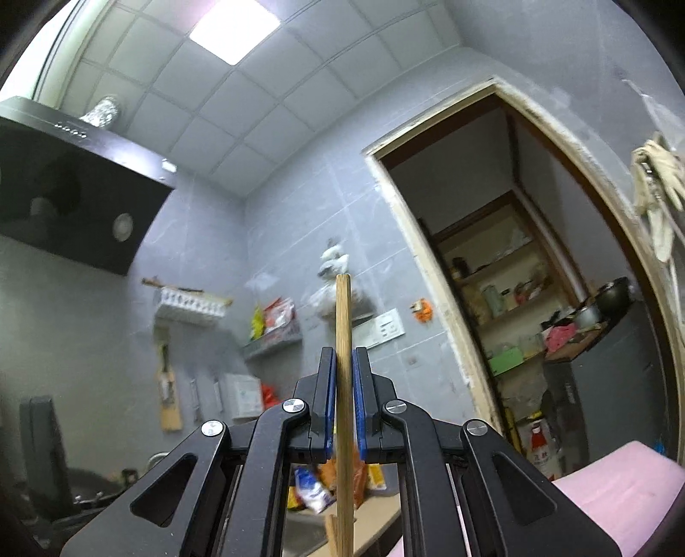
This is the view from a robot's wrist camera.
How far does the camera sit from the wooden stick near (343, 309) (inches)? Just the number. 6
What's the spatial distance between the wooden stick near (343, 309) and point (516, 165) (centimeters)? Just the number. 197
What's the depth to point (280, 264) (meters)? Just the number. 1.17
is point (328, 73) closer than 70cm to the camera No
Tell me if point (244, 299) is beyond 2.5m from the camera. No
